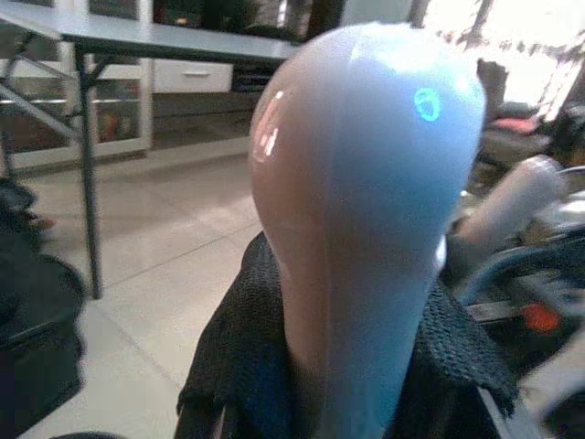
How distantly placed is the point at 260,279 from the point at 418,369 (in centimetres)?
3.0

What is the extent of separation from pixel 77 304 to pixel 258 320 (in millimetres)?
884

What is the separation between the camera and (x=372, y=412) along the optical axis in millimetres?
60

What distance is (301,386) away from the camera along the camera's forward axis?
0.060 meters

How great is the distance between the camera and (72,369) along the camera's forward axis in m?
0.833

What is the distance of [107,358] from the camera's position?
84.9cm

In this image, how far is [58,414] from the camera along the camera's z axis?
75.0 cm

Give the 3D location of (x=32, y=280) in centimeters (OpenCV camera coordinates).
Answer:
(-57.0, 13.3, 81.7)

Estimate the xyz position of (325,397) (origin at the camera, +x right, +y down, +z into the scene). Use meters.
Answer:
(0.005, 0.028, 0.059)

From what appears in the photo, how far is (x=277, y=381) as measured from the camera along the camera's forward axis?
57 millimetres

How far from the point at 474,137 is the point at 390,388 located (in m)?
0.042

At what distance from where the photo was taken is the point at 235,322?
0.202ft

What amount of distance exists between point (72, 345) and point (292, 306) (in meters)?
0.947

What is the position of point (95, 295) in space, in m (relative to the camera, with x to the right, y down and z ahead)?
(-0.525, 0.202, 0.992)

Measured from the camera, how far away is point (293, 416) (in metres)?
0.065

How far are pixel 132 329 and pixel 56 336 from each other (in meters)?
0.182

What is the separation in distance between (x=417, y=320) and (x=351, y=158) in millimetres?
27

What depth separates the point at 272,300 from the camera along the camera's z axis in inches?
2.51
